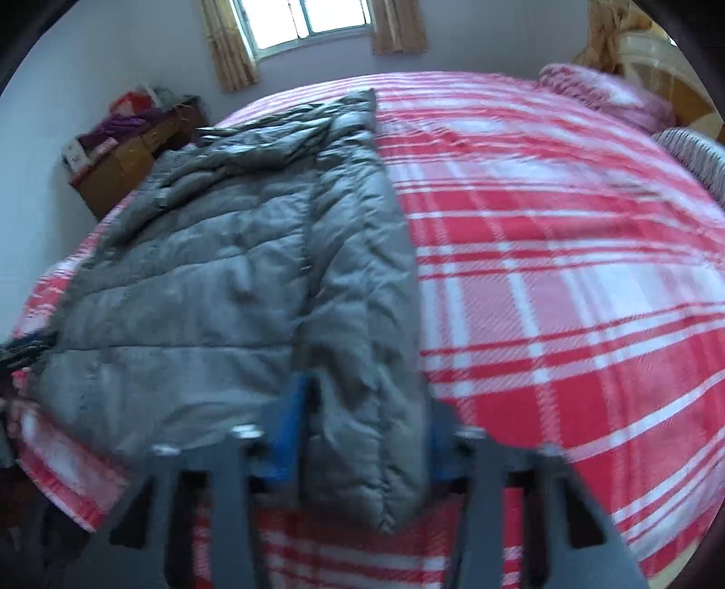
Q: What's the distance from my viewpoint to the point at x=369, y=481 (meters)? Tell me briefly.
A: 0.076 meters.
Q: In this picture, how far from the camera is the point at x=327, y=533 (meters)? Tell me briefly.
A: 0.083 meters.
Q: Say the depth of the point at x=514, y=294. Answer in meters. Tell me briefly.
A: I'd estimate 0.121 meters.
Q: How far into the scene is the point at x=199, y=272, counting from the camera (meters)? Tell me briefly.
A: Its depth is about 0.174 meters.
